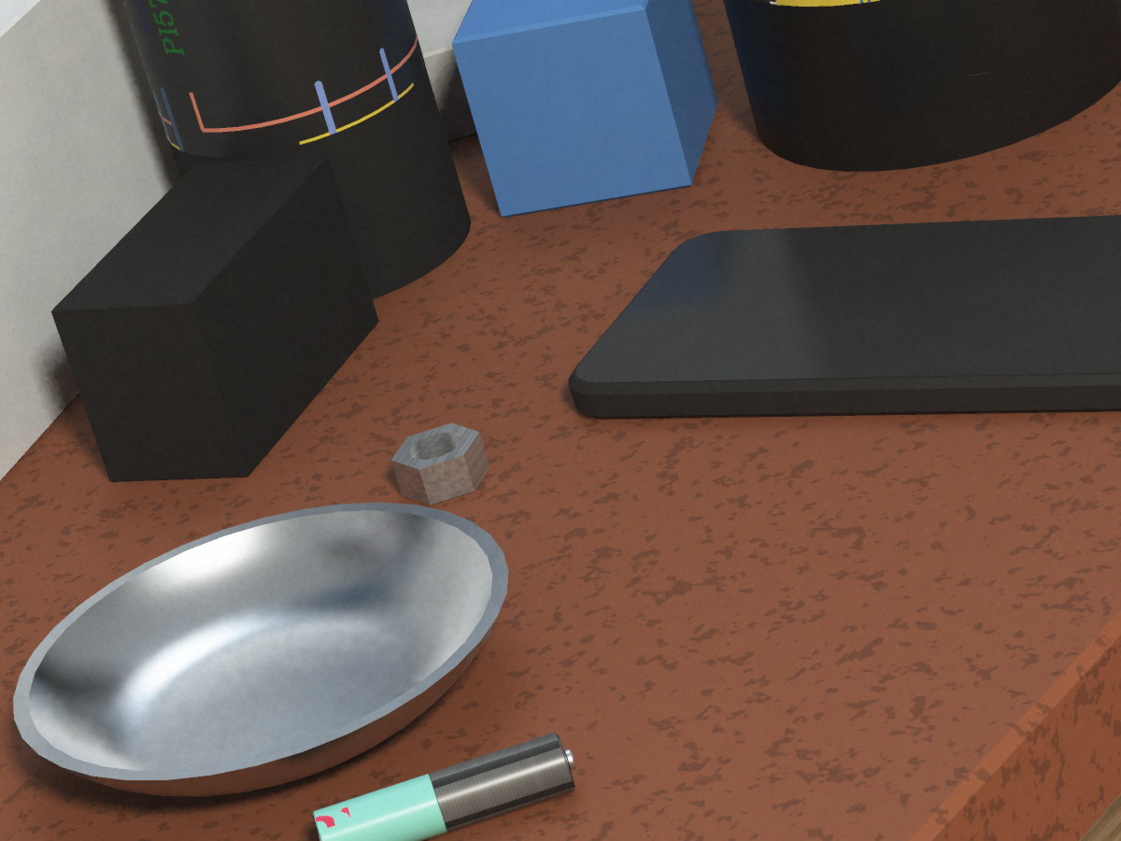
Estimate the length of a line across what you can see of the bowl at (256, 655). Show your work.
Actual size ≈ 9.2 cm
Opposite edges: (18, 727), (508, 580)
Size in pixels = √((508 - 18)² + (727 - 580)²) = 512 px
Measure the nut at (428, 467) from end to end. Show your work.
Actual size ≈ 1.8 cm
Opposite edges: (396, 478), (484, 450)
Size in pixels = √((484 - 396)² + (478 - 450)²) = 92 px
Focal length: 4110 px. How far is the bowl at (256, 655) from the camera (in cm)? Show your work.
Distance = focal length × actual size / size in pixels = 4110 × 9.2 / 512 = 73.9 cm
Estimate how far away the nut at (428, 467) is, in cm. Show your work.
Distance = focal length × actual size / size in pixels = 4110 × 1.8 / 92 = 80.4 cm
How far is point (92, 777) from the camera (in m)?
0.717
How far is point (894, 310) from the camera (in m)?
0.818
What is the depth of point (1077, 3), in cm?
89.4
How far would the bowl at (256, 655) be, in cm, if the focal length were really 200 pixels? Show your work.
Distance = focal length × actual size / size in pixels = 200 × 9.2 / 512 = 3.6 cm
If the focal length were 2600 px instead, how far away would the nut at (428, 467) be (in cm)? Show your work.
Distance = focal length × actual size / size in pixels = 2600 × 1.8 / 92 = 50.9 cm
